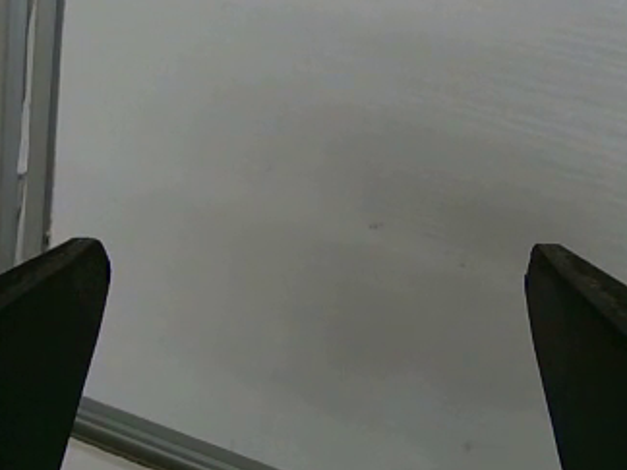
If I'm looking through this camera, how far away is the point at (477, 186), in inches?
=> 11.5 in from the camera.
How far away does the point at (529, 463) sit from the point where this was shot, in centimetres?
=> Looks like 32.4 cm.
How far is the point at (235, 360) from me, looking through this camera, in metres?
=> I'd estimate 0.358 m.
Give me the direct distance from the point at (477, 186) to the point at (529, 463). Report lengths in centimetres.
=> ~12.2 cm
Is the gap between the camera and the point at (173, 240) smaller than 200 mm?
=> no
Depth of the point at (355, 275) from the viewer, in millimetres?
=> I'd say 323 mm.
